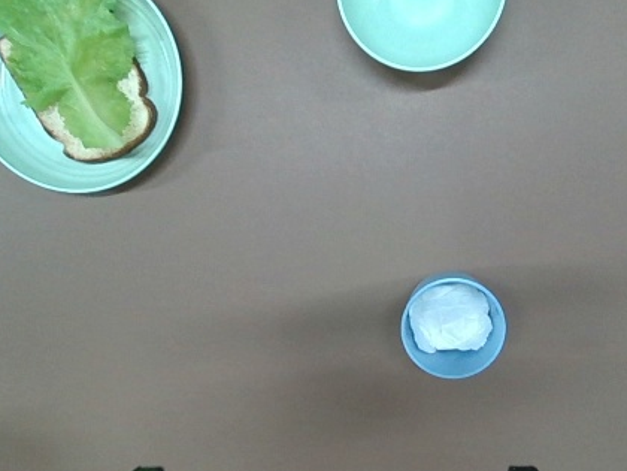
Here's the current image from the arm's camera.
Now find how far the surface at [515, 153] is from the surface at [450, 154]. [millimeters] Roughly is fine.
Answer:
59
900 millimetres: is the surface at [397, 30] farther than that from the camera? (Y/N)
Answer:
N.
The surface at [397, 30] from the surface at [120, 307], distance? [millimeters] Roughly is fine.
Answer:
364
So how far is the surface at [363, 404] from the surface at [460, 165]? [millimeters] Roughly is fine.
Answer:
243
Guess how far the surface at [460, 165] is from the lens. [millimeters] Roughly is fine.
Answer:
514
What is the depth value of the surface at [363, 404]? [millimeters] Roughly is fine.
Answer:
547
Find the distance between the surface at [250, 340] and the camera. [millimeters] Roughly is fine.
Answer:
558
